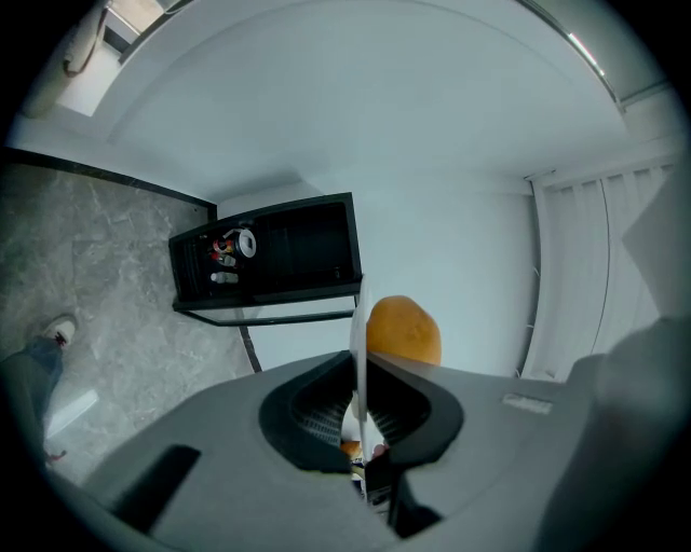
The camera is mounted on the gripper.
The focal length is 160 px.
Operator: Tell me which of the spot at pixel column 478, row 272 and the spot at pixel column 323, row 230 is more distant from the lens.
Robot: the spot at pixel column 478, row 272
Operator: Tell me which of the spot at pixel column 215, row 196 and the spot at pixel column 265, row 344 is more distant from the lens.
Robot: the spot at pixel column 265, row 344
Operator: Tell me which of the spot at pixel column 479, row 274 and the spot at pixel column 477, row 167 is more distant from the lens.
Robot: the spot at pixel column 479, row 274
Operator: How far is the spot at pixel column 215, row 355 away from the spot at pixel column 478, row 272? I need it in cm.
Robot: 196.5 centimetres
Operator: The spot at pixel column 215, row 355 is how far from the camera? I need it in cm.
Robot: 86.8 centimetres
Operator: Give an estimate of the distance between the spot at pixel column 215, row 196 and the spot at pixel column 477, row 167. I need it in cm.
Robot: 173.0 centimetres
